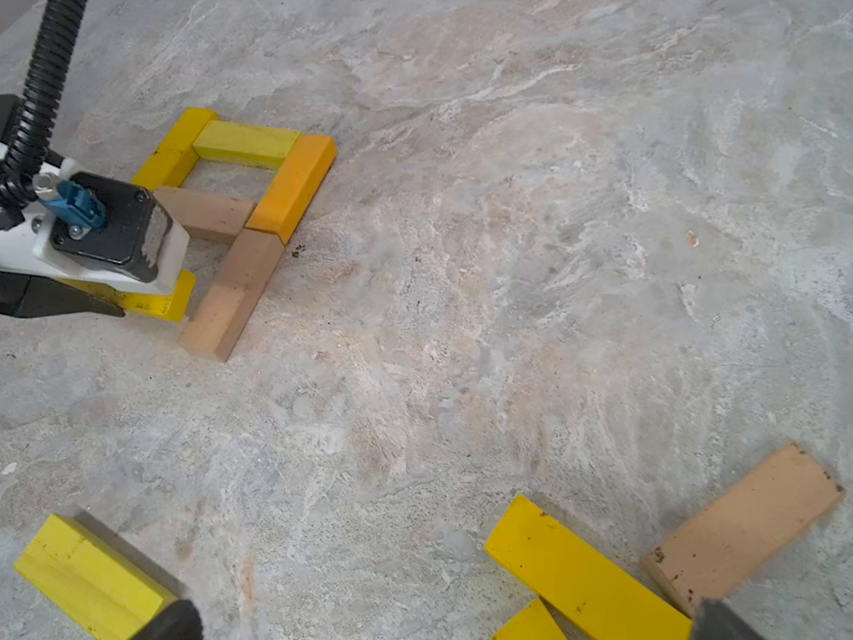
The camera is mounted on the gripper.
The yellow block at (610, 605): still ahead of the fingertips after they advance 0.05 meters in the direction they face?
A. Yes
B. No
A.
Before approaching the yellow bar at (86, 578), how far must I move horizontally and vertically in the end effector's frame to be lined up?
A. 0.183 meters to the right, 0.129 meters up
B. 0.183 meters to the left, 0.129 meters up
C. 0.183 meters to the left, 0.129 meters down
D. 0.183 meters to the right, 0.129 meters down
C.
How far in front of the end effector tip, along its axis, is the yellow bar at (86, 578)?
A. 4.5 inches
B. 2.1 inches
A.
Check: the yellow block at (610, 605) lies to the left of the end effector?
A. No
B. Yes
A.
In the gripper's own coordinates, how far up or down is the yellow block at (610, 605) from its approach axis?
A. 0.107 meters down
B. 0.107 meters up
A.
